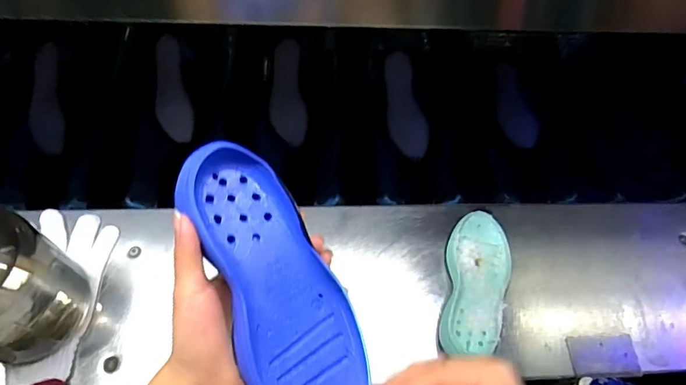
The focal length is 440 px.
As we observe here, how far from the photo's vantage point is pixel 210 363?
11.01 inches

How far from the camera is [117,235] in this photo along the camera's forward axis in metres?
0.581

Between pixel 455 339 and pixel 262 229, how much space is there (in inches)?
12.58

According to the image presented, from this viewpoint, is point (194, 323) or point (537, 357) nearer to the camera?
point (194, 323)

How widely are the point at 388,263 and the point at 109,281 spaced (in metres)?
0.360

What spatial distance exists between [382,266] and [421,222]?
8.7 cm

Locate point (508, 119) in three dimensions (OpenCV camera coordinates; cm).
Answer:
(28.6, -12.6, 75.7)

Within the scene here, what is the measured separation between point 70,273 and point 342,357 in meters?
0.374

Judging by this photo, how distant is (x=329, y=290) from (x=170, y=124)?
19.85 inches

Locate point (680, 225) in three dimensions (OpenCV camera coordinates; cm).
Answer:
(51.2, 5.0, 66.4)

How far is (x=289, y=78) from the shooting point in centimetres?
74.8

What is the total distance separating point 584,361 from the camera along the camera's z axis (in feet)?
1.778

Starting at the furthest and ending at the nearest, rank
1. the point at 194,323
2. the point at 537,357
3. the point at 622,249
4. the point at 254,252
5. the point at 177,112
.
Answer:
1. the point at 177,112
2. the point at 622,249
3. the point at 537,357
4. the point at 254,252
5. the point at 194,323

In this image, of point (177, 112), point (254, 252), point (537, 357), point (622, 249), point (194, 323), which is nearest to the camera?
point (194, 323)

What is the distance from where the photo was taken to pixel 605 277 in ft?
1.988

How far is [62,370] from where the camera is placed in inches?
19.29

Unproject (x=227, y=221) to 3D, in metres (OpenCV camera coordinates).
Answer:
(-0.081, 0.020, 0.306)

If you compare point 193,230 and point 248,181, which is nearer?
point 193,230

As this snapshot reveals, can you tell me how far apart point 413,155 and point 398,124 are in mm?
59

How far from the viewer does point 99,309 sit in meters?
0.532

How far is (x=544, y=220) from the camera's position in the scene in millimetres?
634

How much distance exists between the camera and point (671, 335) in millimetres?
570

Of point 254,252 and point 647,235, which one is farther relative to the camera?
point 647,235
